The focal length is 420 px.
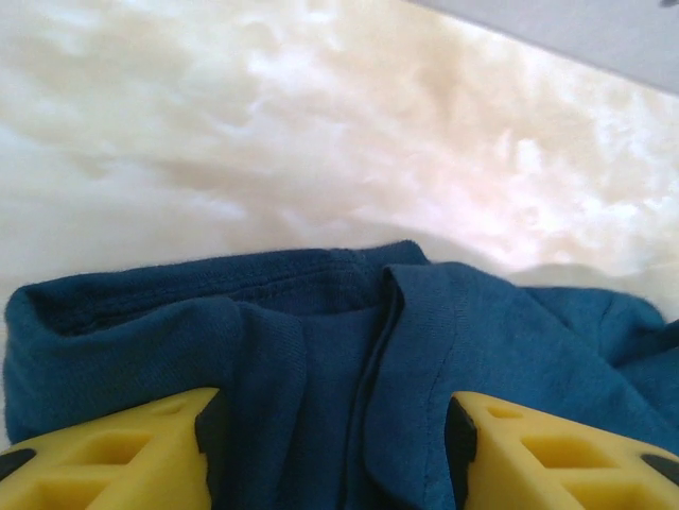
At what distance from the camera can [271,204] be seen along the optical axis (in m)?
0.114

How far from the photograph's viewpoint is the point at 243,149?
11.4 cm

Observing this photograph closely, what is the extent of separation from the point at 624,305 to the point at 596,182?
0.174 ft

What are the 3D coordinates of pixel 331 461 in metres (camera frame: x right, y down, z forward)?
(0.000, 0.050, 0.102)

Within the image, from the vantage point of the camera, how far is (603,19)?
0.164m

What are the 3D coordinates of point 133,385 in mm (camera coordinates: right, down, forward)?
(-39, 25, 81)

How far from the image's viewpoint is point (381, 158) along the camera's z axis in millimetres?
132

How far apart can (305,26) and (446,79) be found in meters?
0.055

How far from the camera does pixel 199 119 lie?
110mm

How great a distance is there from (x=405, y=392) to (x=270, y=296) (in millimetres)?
44

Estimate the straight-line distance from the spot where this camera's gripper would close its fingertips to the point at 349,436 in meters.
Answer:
0.014

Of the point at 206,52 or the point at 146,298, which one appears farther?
the point at 206,52

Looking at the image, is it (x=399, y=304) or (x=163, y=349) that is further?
(x=399, y=304)

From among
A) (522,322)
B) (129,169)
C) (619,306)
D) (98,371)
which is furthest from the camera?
(619,306)

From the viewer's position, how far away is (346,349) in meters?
0.111

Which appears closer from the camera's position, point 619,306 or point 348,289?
point 348,289

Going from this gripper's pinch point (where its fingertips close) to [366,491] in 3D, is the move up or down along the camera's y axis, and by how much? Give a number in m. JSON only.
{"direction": "down", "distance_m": 0.024}

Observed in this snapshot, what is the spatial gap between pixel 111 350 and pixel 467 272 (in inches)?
3.81

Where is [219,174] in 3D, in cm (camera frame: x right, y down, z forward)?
(-3.0, -2.2, 11.0)

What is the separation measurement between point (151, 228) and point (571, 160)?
0.163 meters

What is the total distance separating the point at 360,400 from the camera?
0.351 ft

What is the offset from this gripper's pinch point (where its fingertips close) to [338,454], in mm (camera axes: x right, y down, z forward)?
(1, 14, 9)

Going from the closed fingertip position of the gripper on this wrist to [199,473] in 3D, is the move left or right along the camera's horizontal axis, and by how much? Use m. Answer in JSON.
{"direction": "left", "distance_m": 0.026}

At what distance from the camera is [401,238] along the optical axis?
0.424ft

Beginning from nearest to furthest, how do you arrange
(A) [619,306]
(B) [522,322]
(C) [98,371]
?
(C) [98,371]
(B) [522,322]
(A) [619,306]

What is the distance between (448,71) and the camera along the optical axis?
0.500 ft

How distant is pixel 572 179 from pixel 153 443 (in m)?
0.175
